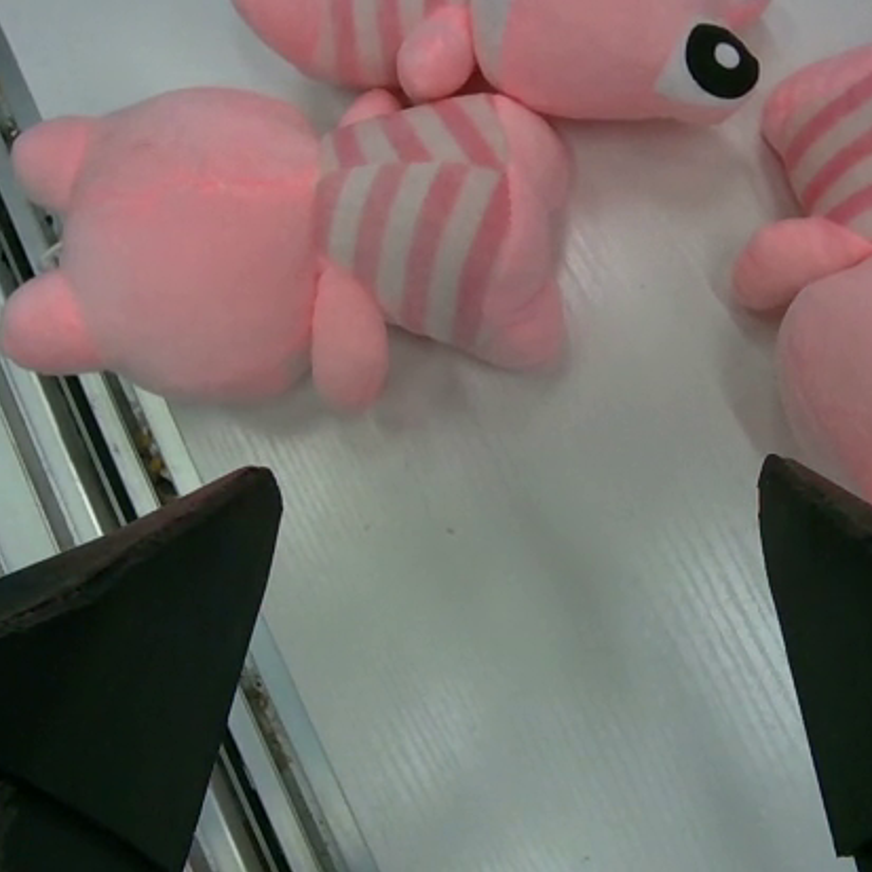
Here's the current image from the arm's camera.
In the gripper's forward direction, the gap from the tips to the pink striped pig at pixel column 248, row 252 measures 12.1 cm.
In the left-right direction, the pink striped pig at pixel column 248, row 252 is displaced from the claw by 8.9 cm left.
